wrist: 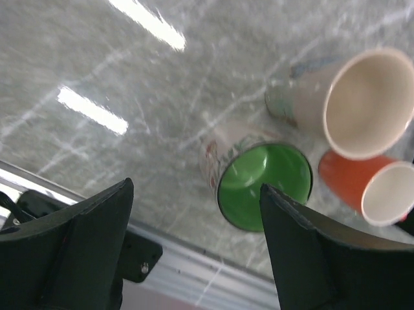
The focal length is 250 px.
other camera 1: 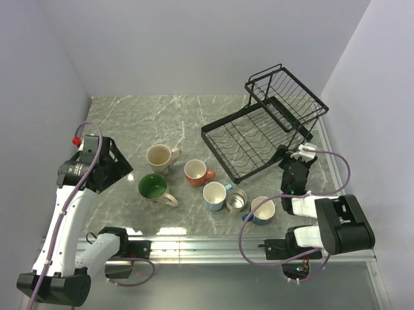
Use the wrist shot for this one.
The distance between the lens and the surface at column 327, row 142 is twenty-two centimetres.
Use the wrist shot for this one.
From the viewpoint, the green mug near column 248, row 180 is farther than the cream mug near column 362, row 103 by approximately nine centimetres.
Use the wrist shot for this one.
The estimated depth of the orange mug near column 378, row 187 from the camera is thirty-five centimetres.
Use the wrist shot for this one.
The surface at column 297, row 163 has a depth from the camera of twenty-six centimetres.
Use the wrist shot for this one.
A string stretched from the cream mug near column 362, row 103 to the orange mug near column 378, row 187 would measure fifteen centimetres.
